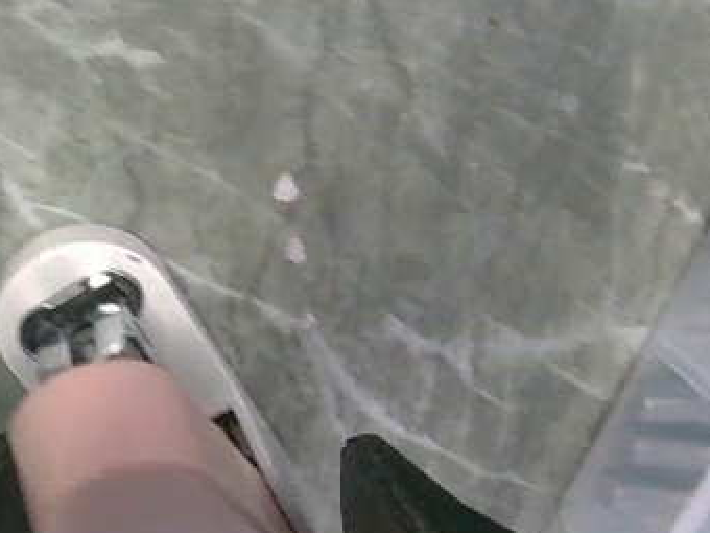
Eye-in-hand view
For my depth test, please say which of the point at (251, 387) and the point at (285, 72) is the farther object.
Answer: The point at (251, 387).
Please report the distance between the lens and the point at (424, 193).
Answer: 15.0cm.
Tell me the distance from the viewpoint to the point at (475, 15).
Answer: 13.9cm.
